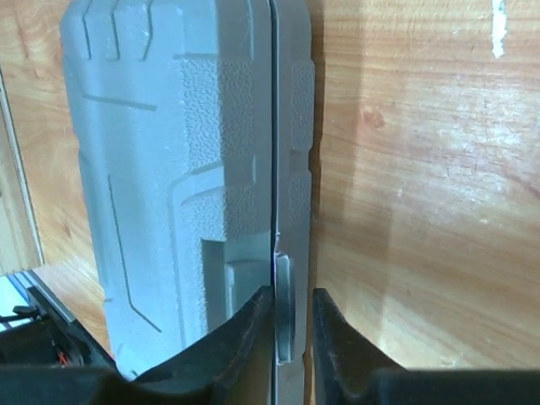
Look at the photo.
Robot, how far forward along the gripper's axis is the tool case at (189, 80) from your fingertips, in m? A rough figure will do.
0.03 m

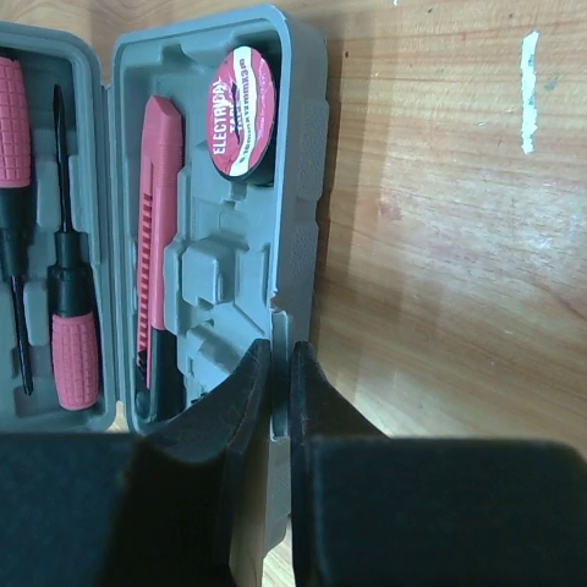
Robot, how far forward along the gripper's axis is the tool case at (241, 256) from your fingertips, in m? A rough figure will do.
0.04 m

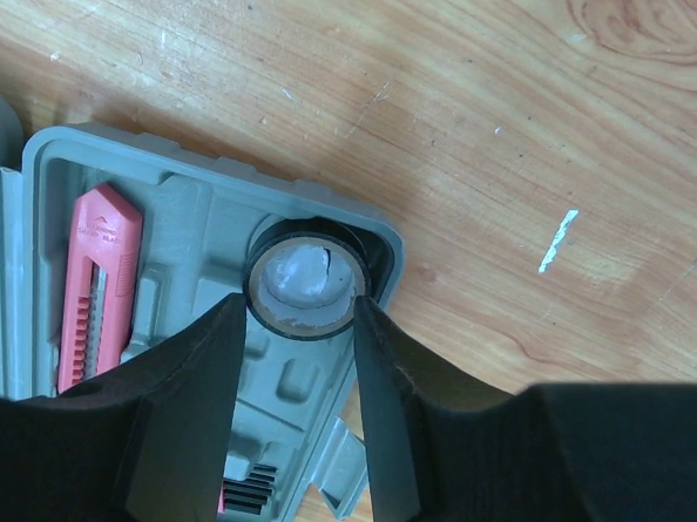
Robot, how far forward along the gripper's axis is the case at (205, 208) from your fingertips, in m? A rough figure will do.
0.03 m

